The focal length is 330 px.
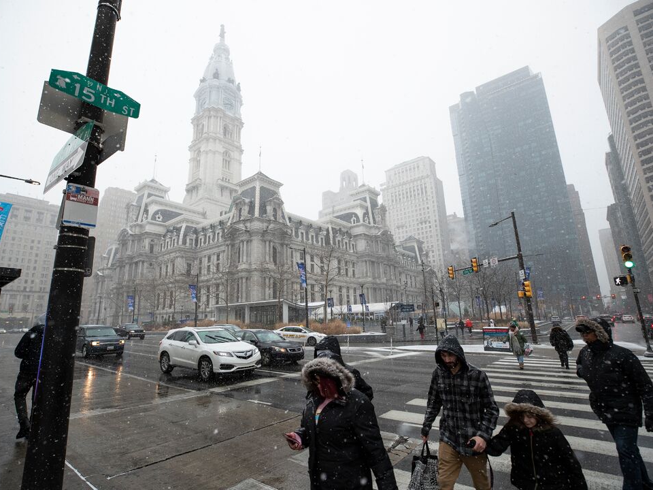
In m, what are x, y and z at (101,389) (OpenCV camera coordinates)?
(-7.03, 4.53, 10.13)

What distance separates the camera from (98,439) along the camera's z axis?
19.7 ft

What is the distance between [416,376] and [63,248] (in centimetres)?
1162

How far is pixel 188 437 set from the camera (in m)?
6.09

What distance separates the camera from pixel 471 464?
3393 millimetres

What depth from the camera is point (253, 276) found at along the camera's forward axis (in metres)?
55.0

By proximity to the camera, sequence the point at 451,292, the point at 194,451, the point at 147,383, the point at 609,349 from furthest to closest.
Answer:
the point at 451,292 > the point at 147,383 > the point at 194,451 > the point at 609,349

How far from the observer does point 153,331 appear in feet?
171

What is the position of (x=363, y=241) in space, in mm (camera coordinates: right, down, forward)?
(8717, -638, 79578)

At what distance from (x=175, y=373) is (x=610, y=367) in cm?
1352

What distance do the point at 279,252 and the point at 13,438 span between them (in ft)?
175

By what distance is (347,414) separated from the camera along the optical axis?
2.57 m

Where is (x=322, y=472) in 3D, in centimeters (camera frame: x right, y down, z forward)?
(-4, 173, 253)

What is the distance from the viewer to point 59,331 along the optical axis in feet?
9.75

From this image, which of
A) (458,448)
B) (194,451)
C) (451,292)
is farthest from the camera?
(451,292)

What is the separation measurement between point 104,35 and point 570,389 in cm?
1293

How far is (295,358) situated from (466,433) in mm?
12143

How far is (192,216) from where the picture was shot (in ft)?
256

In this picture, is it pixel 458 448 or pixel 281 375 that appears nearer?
pixel 458 448

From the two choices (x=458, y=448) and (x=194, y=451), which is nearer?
(x=458, y=448)

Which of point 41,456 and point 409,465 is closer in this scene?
point 41,456

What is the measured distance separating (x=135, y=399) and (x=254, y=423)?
4230 mm

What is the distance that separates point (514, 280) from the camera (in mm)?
81383
